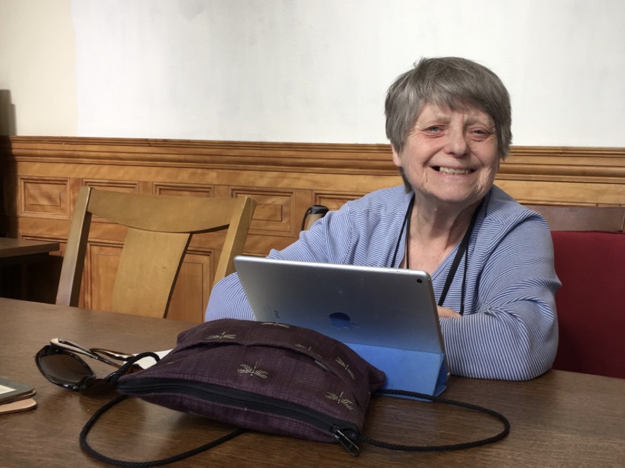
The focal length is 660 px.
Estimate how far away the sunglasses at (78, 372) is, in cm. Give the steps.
Edge pixels: (34, 362), (133, 355)
Real size: about 12.8 cm
Apparent size = sqrt((133 - 34)^2 + (362 - 355)^2) = 99 px
Distance from the camera = focal length * real size / apparent size = 660 * 12.8 / 99 = 85.3 cm
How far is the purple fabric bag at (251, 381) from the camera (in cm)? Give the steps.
Edge pixels: (122, 375), (361, 435)
Real size: about 26.6 cm
Apparent size = sqrt((361 - 122)^2 + (435 - 375)^2) = 246 px
Distance from the camera = focal length * real size / apparent size = 660 * 26.6 / 246 = 71.4 cm
